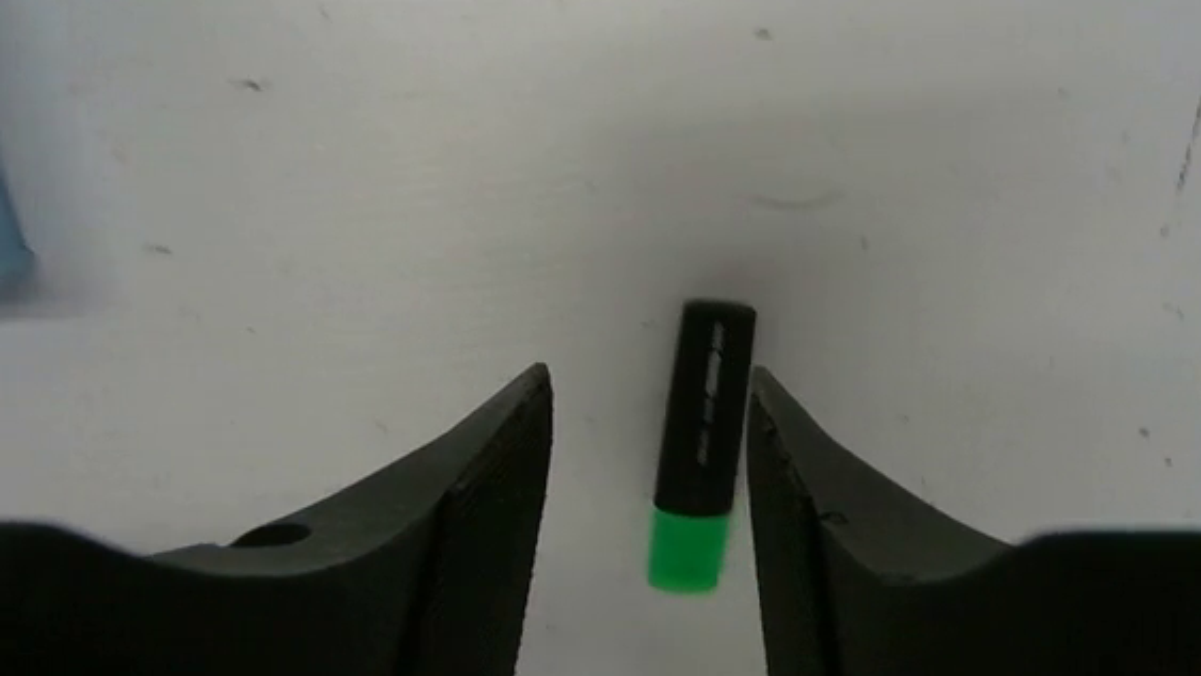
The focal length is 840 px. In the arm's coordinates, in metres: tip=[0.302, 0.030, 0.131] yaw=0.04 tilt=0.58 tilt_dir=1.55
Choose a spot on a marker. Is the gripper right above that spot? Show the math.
Marker: pixel (705, 423)
Going straight down, the gripper lands at: (649, 229)
Error right in the image ≈ 0.018 m
Error up in the image ≈ -0.062 m
Image right, in the arm's axes = (cos(yaw), sin(yaw)) = (cos(0.04), sin(0.04)) = (0.999, 0.040)
Image up, in the arm's axes = (-sin(yaw), cos(yaw)) = (-0.040, 0.999)
Move = error right × image right + error up × image up = 0.018 × (0.999, 0.040) + (-0.062) × (-0.040, 0.999) = (0.020, -0.061) m
New position = tip + move = (0.302, 0.030) + (0.020, -0.061) = (0.322, -0.031) m
Distance to move = √(0.020² + (-0.061)²) = 0.064 m
Lined up (within 0.02 m)? 0.064 ≥ 0.02, so no
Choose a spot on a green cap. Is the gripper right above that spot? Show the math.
Green cap: pixel (690, 544)
Going straight down, the gripper lands at: (649, 229)
Error right in the image ≈ 0.013 m
Error up in the image ≈ -0.109 m
Image right, in the arm's axes = (cos(yaw), sin(yaw)) = (cos(0.04), sin(0.04)) = (0.999, 0.040)
Image up, in the arm's axes = (-sin(yaw), cos(yaw)) = (-0.040, 0.999)
Move = error right × image right + error up × image up = 0.013 × (0.999, 0.040) + (-0.109) × (-0.040, 0.999) = (0.017, -0.108) m
New position = tip + move = (0.302, 0.030) + (0.017, -0.108) = (0.319, -0.078) m
Distance to move = √(0.017² + (-0.108)²) = 0.109 m
Lined up (within 0.02 m)? 0.109 ≥ 0.02, so no
